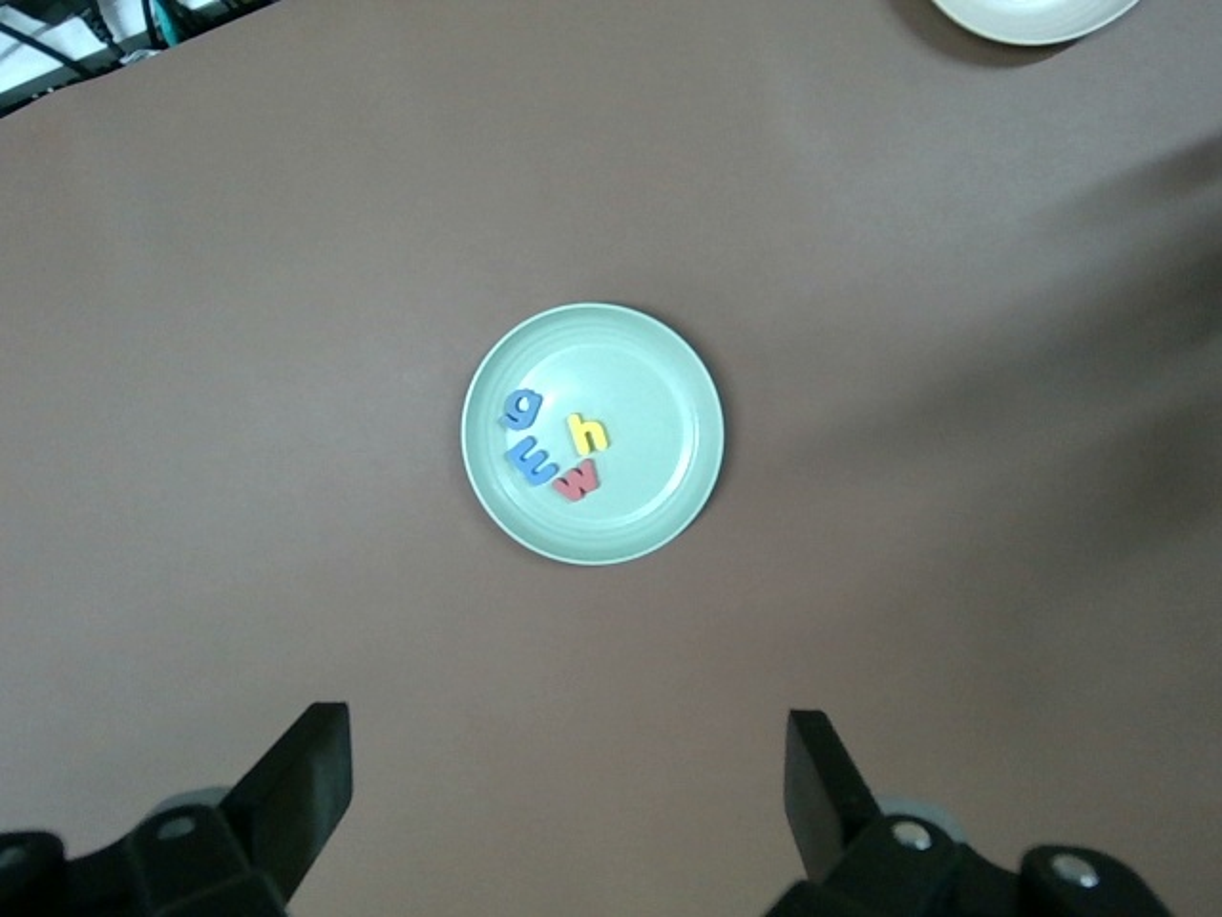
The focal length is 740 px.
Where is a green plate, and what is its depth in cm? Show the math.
Pixel: (592, 411)
Opposite edges: (592, 304), (592, 564)
Size in pixels = 564 - 304 = 260 px
True size ≈ 19.9 cm
Depth = focal length · true size / size in pixels = 740 · 19.9 / 260 = 56.6 cm
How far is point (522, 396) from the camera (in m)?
0.580
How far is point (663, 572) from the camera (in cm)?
60.2
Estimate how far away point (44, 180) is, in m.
0.578
